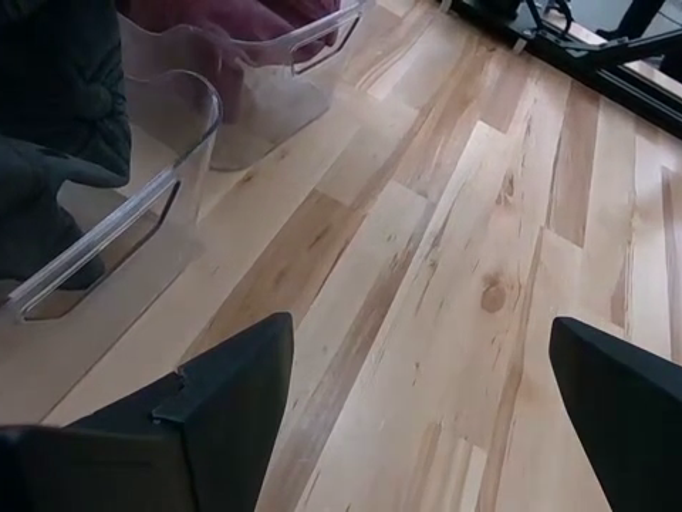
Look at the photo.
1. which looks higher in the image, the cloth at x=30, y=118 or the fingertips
The cloth at x=30, y=118
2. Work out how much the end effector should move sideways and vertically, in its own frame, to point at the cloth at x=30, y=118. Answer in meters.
0.175 meters left / 0.045 meters up
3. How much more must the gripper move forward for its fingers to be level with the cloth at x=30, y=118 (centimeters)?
About 11.9 centimeters
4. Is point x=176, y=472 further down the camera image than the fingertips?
Yes
